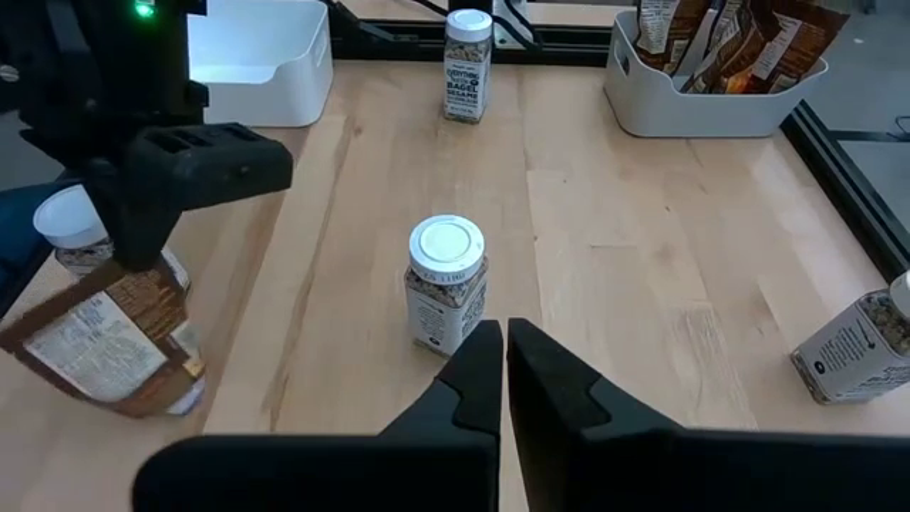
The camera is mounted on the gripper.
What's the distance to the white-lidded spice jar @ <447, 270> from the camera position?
It's about 25.7 centimeters away.

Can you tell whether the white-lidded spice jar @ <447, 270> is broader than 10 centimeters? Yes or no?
no

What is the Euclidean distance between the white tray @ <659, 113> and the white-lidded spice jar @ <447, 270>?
approx 34.9 centimeters

